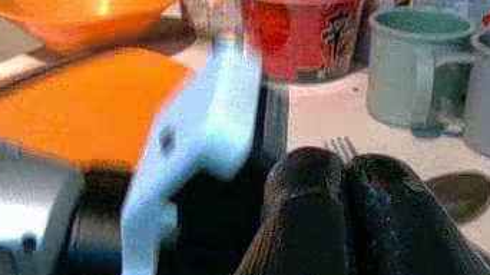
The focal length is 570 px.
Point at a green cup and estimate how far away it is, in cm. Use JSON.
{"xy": [417, 72], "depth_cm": 40.9}
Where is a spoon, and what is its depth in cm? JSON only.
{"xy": [464, 192], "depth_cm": 35.7}
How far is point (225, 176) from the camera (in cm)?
15.1
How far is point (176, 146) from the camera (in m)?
0.145
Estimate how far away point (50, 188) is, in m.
0.189
